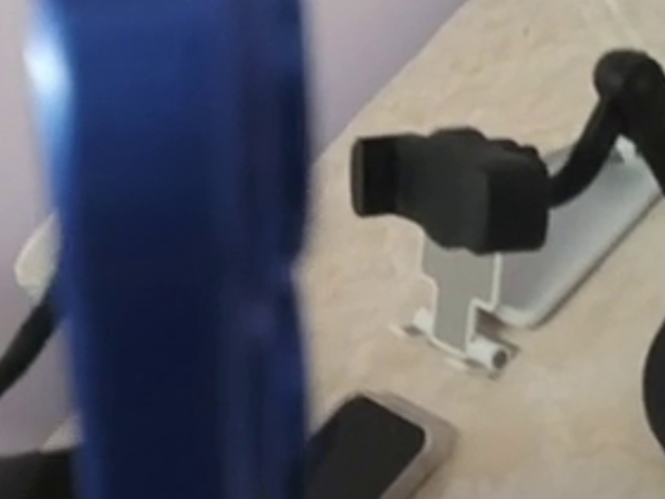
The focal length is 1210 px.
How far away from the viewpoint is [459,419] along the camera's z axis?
0.54 meters

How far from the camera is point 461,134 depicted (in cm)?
35.8

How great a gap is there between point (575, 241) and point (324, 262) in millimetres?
177

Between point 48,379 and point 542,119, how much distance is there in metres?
0.36

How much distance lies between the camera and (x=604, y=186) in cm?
59.0

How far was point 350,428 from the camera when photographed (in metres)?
0.56

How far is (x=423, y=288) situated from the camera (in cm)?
62.9

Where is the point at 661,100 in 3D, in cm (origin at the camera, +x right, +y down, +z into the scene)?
(10.3, -4.6, 37.5)

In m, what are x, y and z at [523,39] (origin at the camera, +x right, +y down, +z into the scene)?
(0.120, -0.132, 0.760)

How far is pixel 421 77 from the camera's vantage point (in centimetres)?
80.3

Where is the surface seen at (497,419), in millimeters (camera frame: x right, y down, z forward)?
(72, 73, 525)

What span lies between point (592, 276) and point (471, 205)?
0.24 metres

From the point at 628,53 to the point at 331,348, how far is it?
0.987ft

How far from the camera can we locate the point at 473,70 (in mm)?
768

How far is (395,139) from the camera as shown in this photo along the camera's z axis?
1.260 ft

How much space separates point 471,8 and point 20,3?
0.31m

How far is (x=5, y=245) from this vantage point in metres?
0.76
